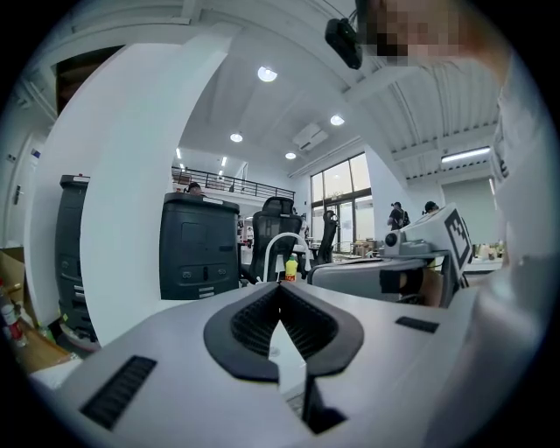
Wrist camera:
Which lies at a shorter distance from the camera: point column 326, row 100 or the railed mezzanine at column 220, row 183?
point column 326, row 100
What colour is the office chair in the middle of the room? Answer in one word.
Black
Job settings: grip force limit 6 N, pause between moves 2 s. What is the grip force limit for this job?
6 N
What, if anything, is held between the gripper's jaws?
Nothing
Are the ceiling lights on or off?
The ceiling lights are on.
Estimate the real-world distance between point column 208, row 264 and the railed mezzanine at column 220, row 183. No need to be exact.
20 ft
